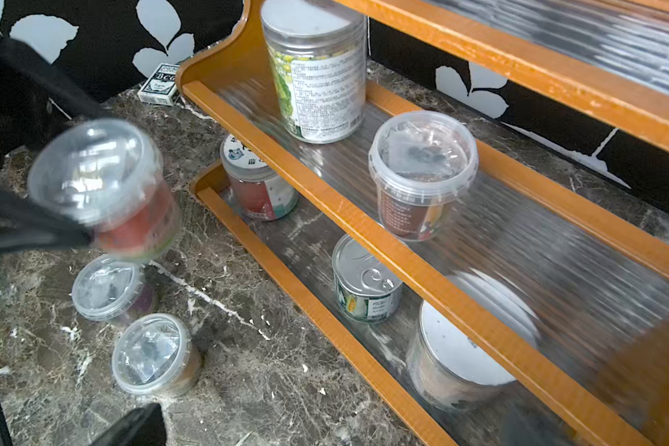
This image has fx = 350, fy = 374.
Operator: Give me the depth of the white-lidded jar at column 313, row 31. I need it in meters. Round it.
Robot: about 0.25 meters
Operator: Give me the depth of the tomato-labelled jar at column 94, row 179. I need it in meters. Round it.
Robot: about 0.20 meters
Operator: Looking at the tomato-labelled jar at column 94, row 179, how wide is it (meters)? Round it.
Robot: about 0.06 meters
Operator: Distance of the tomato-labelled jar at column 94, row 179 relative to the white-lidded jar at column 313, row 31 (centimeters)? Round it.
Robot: about 17 centimeters
